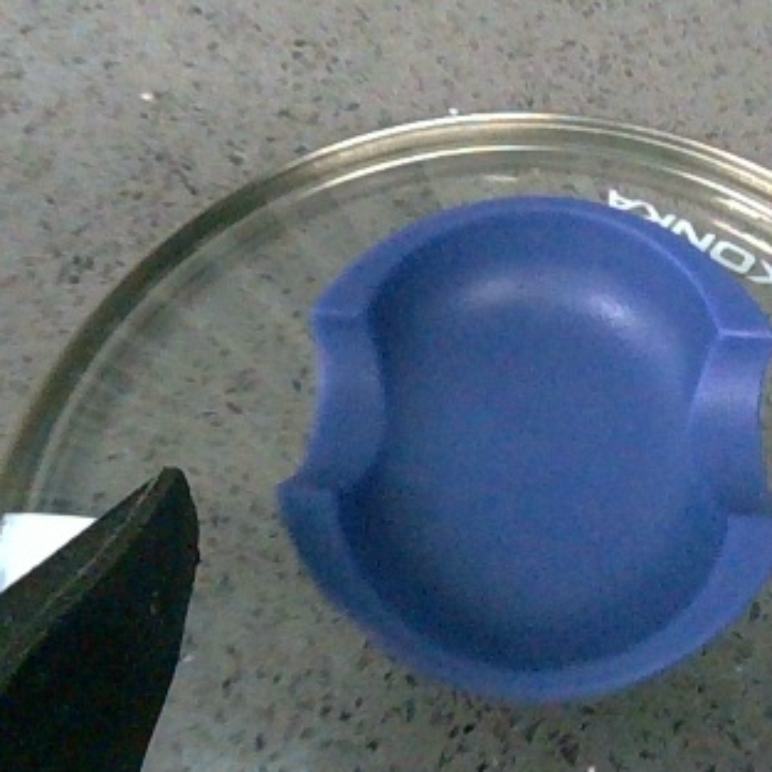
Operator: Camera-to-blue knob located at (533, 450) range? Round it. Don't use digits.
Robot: Eleven centimetres.
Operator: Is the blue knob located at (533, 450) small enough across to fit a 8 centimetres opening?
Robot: Yep.
